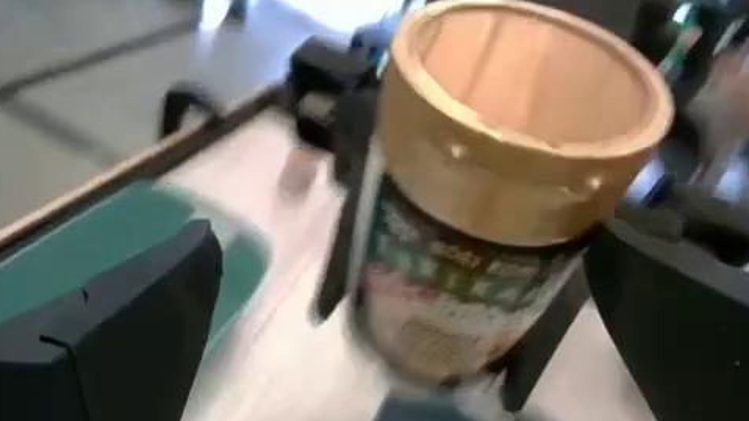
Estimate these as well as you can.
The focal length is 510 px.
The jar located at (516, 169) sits 3 centimeters from the gripper's fingertips.
